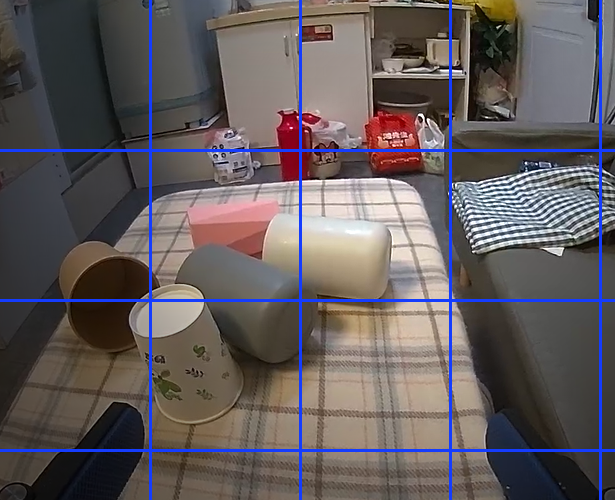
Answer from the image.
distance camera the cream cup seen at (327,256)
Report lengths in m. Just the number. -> 0.343
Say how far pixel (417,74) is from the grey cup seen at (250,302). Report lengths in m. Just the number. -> 1.916
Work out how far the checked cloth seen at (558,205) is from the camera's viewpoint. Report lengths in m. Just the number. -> 0.816
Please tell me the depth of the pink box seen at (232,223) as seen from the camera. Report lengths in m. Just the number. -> 0.416
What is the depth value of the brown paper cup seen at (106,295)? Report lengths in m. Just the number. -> 0.393
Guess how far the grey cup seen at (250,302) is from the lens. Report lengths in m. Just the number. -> 0.291
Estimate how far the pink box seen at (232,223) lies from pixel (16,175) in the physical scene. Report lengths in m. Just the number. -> 1.292
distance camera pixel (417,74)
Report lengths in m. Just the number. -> 1.870
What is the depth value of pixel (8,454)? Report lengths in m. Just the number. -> 0.244
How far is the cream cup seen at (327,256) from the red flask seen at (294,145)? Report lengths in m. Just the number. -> 1.446
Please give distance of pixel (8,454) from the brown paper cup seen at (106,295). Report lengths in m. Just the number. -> 0.195
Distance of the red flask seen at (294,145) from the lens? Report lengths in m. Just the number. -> 1.714
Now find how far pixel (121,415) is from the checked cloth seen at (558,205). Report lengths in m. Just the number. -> 0.967
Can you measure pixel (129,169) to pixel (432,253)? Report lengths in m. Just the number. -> 2.050
